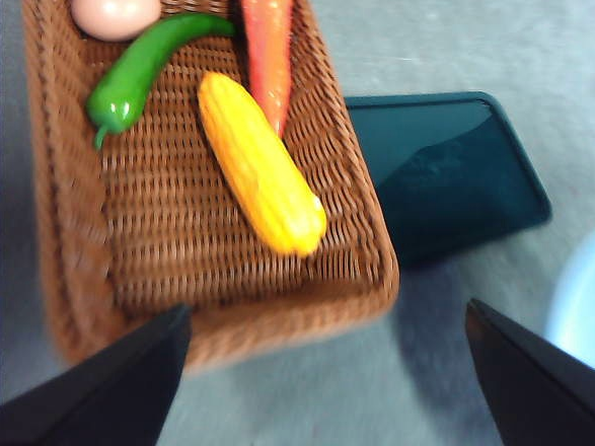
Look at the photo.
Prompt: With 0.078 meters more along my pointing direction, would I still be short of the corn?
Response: Yep.

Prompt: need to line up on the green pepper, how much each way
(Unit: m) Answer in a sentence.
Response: Correction is 0.125 meters left and 0.043 meters up.

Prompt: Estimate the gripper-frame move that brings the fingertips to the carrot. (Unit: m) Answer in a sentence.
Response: Head 0.048 meters left, 0.068 meters up and 0.257 meters forward.

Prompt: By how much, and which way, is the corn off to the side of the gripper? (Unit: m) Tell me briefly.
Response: 0.045 meters left.

